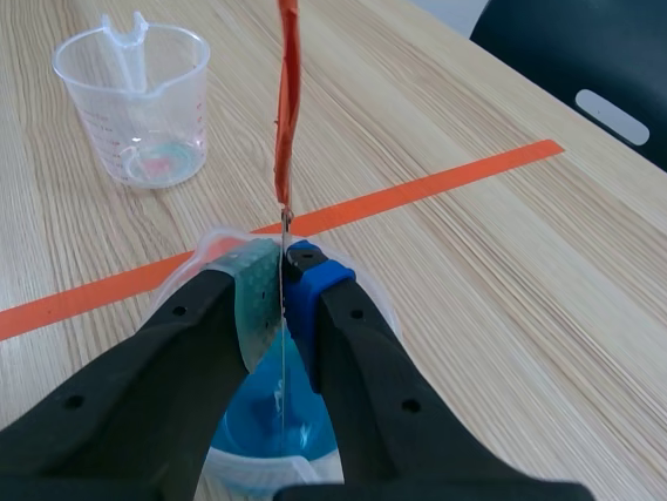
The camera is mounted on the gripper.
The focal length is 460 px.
Distance from the spot at pixel column 28, row 17 to the blue solution located at column 260, row 422? A rough figure will do. -> 0.52 m
So is the blue solution located at column 260, row 422 further from the camera than 0.51 m, would you say? -> nope
Tell me whether the spot at pixel column 162, row 435 is closer to the camera than the spot at pixel column 489, row 353. -> yep
How far away from the viewer does the spot at pixel column 424, row 112 sit? A rough figure will do. -> 0.42 m
Find the distance between the spot at pixel column 138, row 315 and the camera. A rough figure will do. -> 0.26 m
How far is the spot at pixel column 454, row 157 from me, looking through this camera? A rough figure will do. -> 0.38 m
